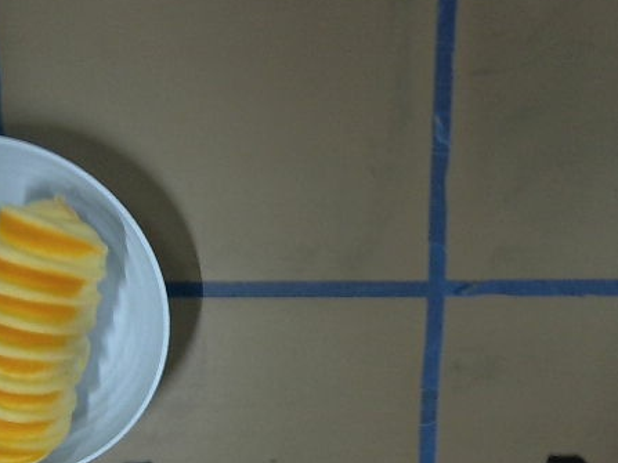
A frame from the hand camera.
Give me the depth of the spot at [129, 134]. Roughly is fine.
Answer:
about 14 in
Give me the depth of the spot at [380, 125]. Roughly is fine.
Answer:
about 14 in
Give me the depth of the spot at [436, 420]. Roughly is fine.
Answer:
about 15 in
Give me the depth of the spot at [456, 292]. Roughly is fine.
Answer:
about 14 in
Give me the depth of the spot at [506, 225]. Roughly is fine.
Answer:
about 14 in
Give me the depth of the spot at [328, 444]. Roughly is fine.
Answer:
about 15 in
